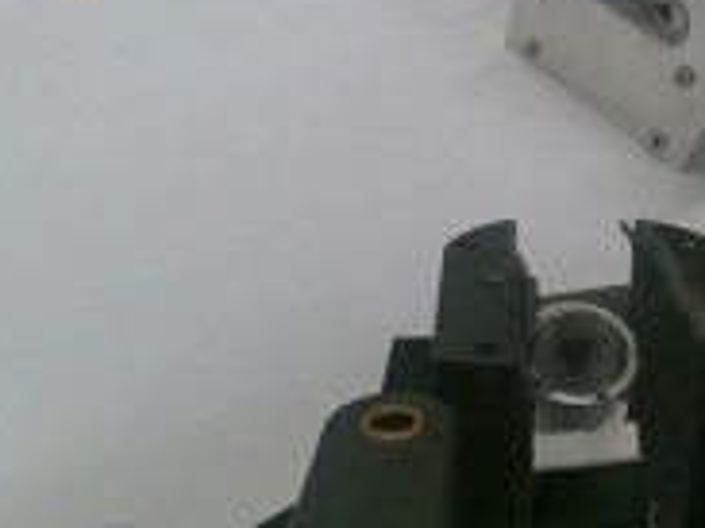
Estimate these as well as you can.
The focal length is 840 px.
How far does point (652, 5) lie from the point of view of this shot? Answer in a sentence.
That's 30 cm.
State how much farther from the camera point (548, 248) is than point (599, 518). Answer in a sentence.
It's 20 cm deeper.
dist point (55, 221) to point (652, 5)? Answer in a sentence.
I'd say 22 cm.
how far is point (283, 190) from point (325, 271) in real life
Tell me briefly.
Around 4 cm.
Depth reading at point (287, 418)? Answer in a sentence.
Its depth is about 24 cm.
